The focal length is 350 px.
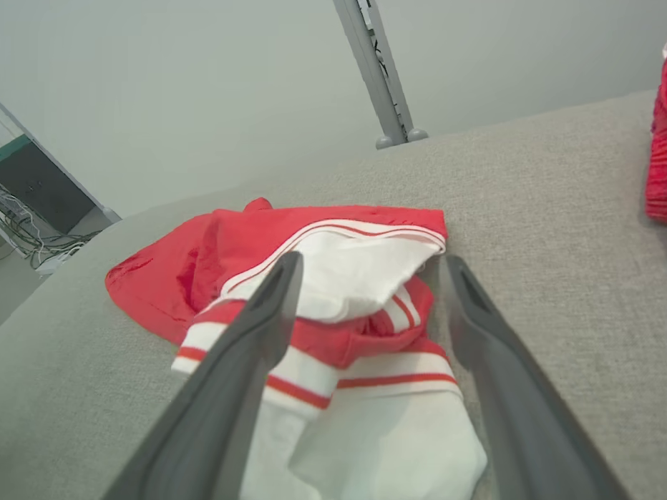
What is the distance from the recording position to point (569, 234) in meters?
0.20

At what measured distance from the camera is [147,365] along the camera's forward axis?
28.9cm

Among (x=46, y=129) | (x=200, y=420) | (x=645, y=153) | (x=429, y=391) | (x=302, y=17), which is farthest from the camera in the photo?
(x=46, y=129)

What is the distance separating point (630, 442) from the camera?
123 mm

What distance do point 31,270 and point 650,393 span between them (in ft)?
8.86

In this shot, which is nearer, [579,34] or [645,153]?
[645,153]

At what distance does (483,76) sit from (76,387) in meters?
0.69

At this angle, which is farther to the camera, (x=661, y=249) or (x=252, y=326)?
(x=661, y=249)

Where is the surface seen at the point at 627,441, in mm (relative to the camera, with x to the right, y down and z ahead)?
(116, 77, 124)

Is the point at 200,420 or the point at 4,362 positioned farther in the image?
the point at 4,362

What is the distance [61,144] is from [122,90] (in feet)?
1.26

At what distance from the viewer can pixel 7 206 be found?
1.89m

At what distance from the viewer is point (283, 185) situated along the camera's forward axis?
0.45 m

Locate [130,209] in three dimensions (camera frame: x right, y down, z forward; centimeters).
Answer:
(-67.1, -13.6, 123.9)

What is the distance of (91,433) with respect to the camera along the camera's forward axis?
267mm

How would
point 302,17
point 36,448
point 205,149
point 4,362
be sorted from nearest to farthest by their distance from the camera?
point 36,448, point 4,362, point 302,17, point 205,149

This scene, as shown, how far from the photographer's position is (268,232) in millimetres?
239

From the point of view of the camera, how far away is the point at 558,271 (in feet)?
0.61

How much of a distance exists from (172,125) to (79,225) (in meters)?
1.67

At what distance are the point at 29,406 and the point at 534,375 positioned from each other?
41.4 cm

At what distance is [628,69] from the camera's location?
19.56 inches

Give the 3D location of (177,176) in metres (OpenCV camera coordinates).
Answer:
(-0.440, -0.209, 1.042)

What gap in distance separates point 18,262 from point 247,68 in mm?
2347
